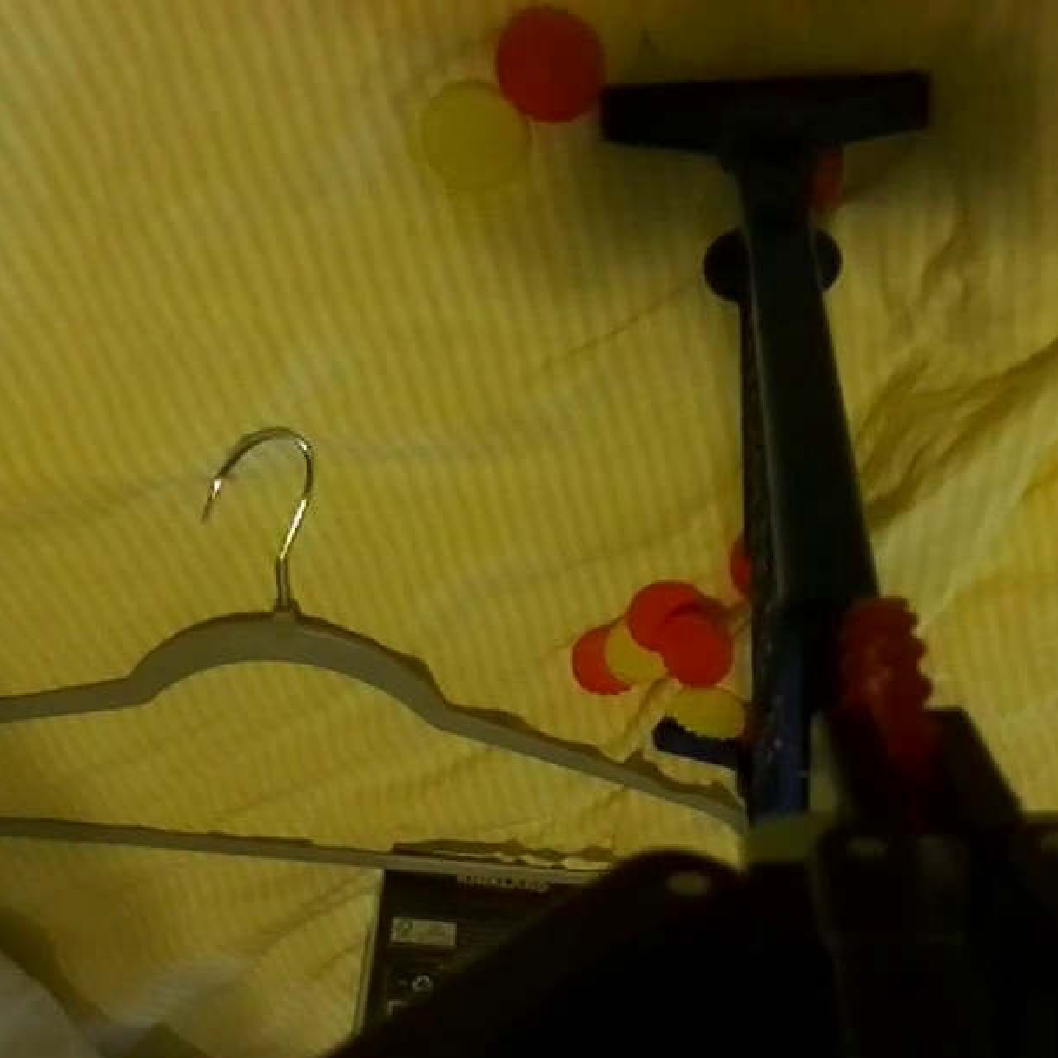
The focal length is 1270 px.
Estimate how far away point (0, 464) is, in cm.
44.0
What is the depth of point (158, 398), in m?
0.43
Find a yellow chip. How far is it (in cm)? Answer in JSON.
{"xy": [468, 124], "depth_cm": 38.3}
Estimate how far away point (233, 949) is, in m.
0.62
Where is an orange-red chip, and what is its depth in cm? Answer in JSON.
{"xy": [546, 75], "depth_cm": 37.6}
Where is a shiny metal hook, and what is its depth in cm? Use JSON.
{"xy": [275, 431], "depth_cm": 44.1}
